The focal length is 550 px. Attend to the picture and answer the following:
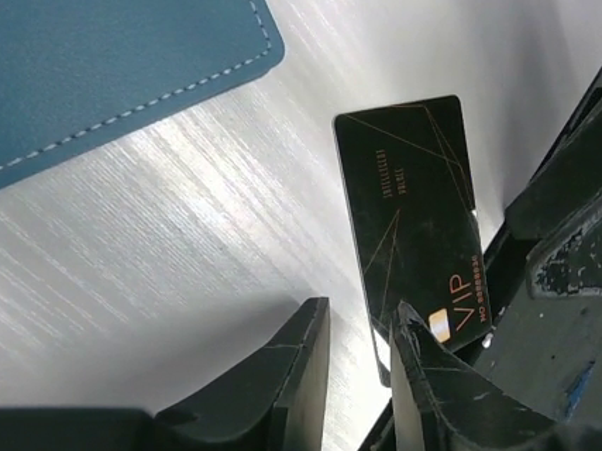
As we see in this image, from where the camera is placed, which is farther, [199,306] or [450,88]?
[450,88]

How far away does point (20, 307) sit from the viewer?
11.7 centimetres

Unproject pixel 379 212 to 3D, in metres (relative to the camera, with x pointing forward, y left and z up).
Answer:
(0.167, -0.024, 0.004)

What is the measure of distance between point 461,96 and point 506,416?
0.136 meters

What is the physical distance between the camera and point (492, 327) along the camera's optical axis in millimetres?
197

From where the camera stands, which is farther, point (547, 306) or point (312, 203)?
point (547, 306)

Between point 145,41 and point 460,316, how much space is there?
134mm

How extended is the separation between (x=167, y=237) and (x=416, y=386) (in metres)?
0.072

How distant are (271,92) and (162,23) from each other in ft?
0.131

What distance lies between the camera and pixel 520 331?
0.669 feet

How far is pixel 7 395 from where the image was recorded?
11.6 cm

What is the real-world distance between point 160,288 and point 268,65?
0.187 feet

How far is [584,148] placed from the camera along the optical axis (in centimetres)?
18.4

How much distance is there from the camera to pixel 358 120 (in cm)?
16.2

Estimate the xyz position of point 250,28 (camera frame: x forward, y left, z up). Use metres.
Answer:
(0.122, 0.011, 0.043)

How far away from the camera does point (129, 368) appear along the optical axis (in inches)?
5.07

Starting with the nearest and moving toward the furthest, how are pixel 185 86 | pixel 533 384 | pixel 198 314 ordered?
pixel 185 86 → pixel 198 314 → pixel 533 384

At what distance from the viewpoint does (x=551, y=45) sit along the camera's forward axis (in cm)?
21.3

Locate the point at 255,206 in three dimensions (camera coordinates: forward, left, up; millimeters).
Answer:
(145, 11, 5)

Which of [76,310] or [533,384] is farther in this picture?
[533,384]

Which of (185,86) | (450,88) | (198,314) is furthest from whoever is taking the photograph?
(450,88)

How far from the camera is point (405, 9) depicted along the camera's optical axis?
17.0 cm

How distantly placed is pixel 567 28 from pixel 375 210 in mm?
127
